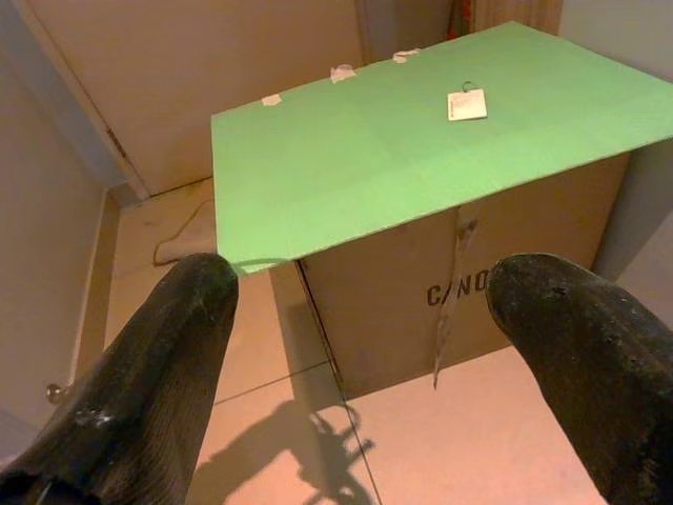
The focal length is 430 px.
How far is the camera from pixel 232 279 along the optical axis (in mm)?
100

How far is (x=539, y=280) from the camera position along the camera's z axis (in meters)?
0.09

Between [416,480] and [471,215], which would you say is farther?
[416,480]

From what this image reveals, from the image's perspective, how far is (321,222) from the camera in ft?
1.63

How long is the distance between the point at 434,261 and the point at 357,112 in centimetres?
26.6

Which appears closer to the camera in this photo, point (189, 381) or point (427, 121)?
point (189, 381)

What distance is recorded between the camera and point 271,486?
0.79 metres

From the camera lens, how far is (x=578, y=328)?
72 millimetres

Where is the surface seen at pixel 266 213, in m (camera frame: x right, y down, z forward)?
(-0.087, -0.043, 0.536)

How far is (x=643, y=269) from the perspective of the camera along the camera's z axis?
0.70 m

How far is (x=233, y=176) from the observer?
0.62 m

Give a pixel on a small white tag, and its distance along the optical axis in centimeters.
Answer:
[465,103], 60.5 centimeters

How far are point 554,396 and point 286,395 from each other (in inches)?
34.87

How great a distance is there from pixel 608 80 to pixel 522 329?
2.134ft

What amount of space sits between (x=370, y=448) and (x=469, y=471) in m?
0.18

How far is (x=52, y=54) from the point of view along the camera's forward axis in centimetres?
118.6

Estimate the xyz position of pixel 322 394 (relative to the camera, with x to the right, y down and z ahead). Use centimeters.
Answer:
(-2.6, 31.1, 88.8)

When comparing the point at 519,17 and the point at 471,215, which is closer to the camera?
the point at 471,215
